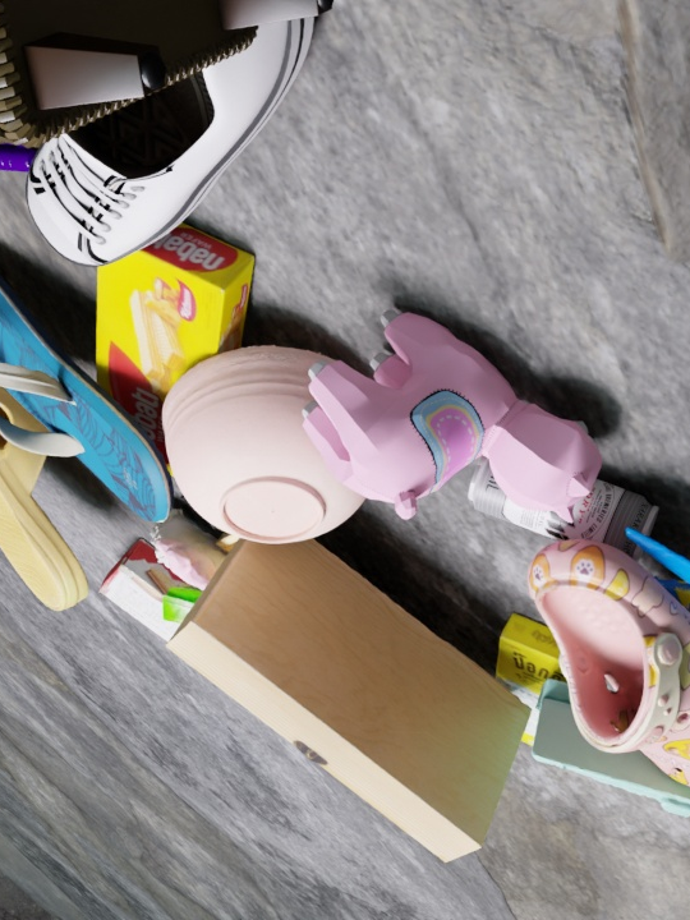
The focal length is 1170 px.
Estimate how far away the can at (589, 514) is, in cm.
71.2
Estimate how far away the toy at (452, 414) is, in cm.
66.6
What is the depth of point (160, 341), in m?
0.773
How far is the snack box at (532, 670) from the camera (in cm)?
91.0
